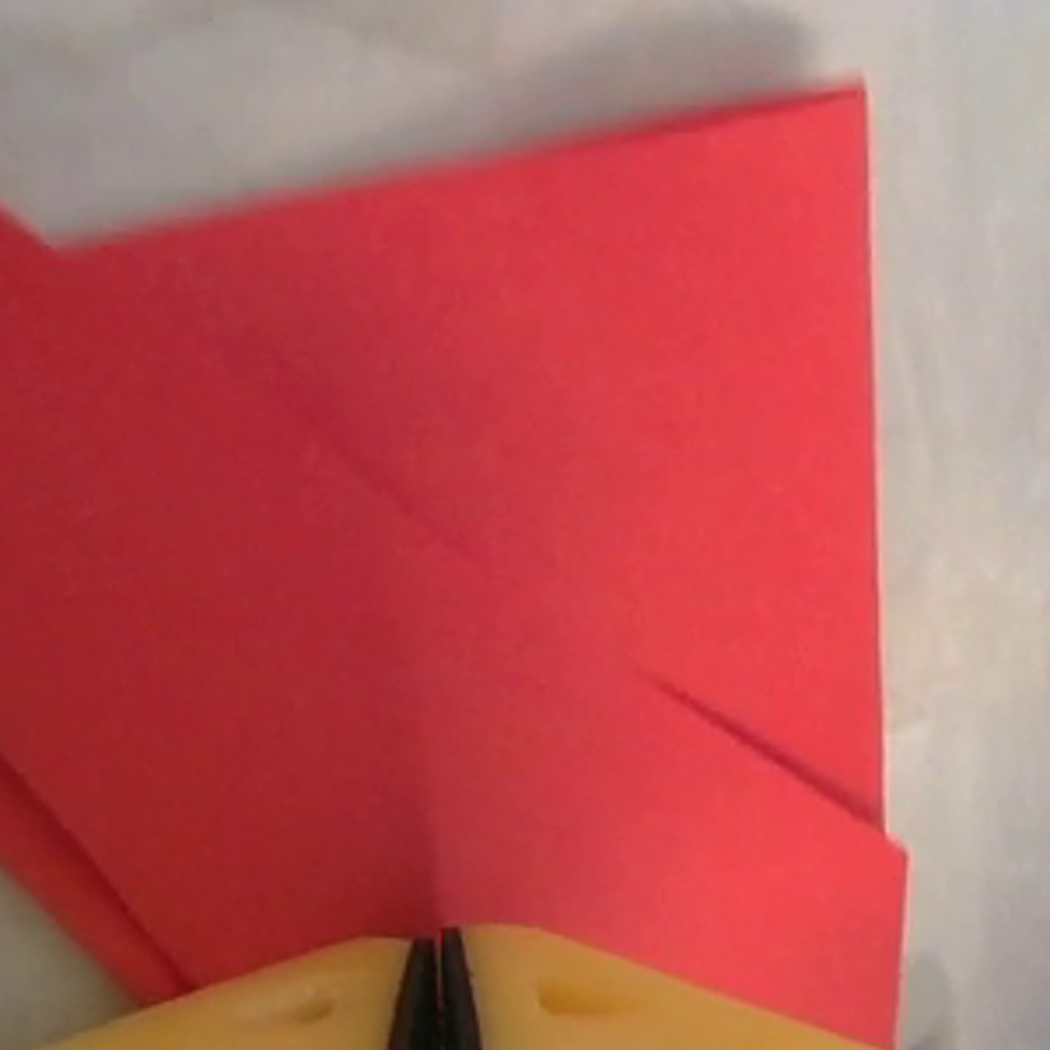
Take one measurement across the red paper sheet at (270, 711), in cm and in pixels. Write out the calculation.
Actual size ≈ 2.8 cm
Endpoints: (127, 901), (414, 522)
Apparent size = sqrt((414 - 127)^2 + (901 - 522)^2) = 475 px
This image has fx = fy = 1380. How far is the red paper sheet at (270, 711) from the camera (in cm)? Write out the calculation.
Distance from the camera = focal length * actual size / apparent size = 1380 * 2.8 / 475 = 8.1 cm
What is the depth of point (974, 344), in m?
0.119
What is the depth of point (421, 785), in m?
0.089
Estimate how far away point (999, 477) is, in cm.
12.5
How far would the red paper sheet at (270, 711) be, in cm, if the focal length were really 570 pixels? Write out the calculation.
Distance from the camera = focal length * actual size / apparent size = 570 * 2.8 / 475 = 3.4 cm
